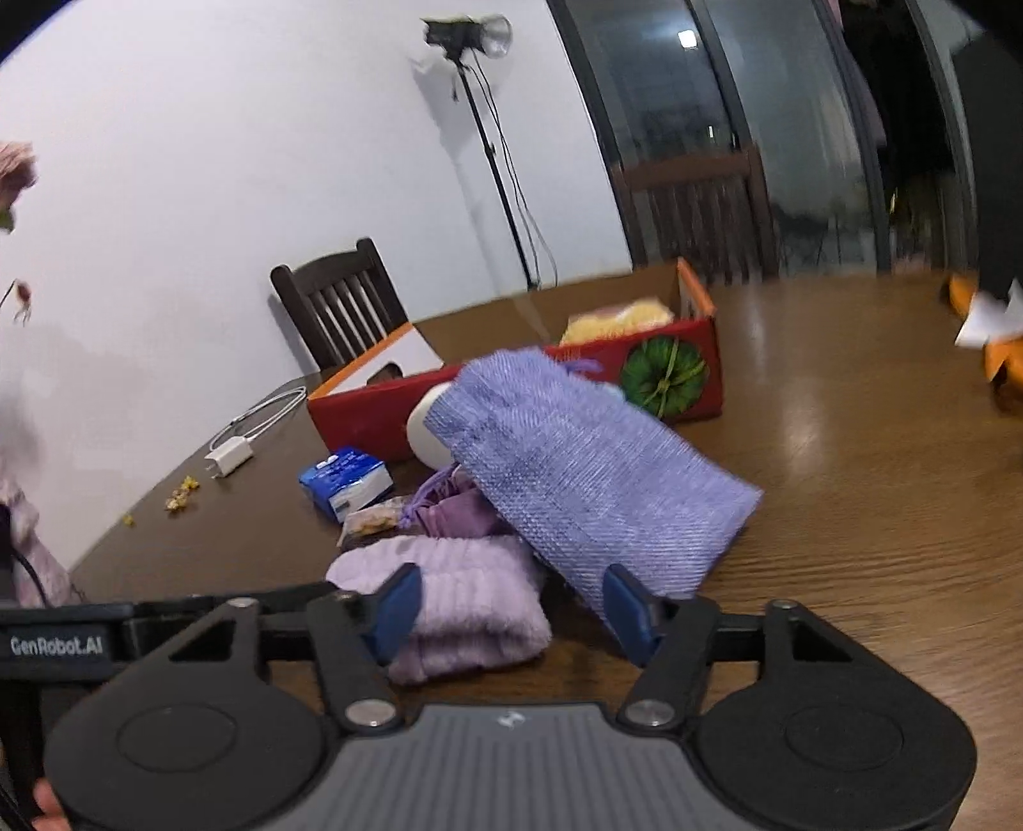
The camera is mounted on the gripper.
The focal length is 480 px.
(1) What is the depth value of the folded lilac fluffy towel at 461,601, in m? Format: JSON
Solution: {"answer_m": 0.175}
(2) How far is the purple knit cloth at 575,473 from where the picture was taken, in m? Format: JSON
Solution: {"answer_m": 0.188}
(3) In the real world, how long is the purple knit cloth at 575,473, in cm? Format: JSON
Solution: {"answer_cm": 13.6}
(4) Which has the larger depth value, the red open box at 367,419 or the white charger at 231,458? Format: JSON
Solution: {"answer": "white charger"}
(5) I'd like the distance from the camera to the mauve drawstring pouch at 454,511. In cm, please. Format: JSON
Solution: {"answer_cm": 21.8}
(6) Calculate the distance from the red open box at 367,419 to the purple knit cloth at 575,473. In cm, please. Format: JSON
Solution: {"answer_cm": 22.7}
